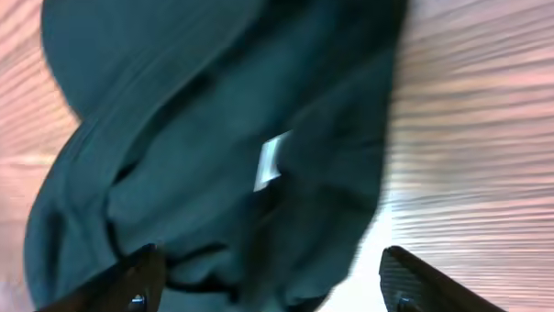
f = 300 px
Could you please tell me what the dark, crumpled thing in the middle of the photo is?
It is a piece of dark blue-green cloth, possibly a garment.

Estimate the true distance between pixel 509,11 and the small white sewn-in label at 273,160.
14.2 centimetres.

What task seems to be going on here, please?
Handling or folding cloth

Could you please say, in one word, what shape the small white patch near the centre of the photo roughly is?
Rectangular

